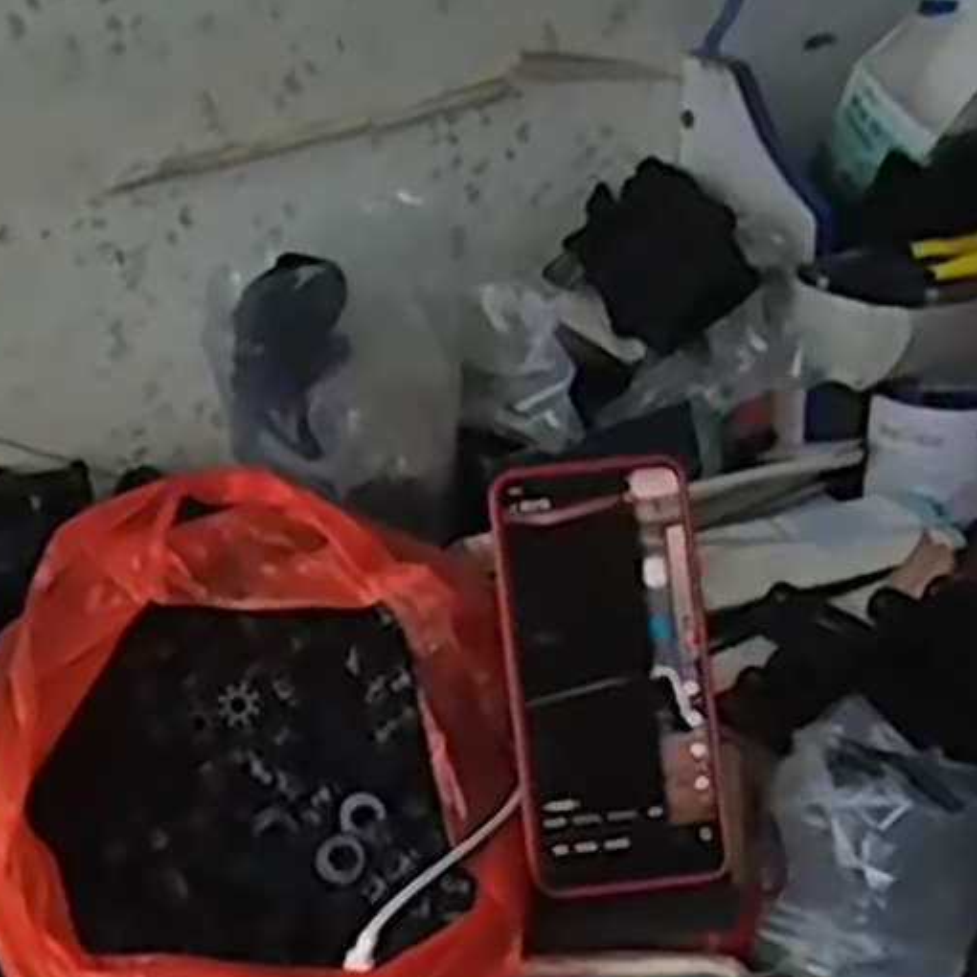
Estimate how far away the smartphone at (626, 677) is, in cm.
57.9
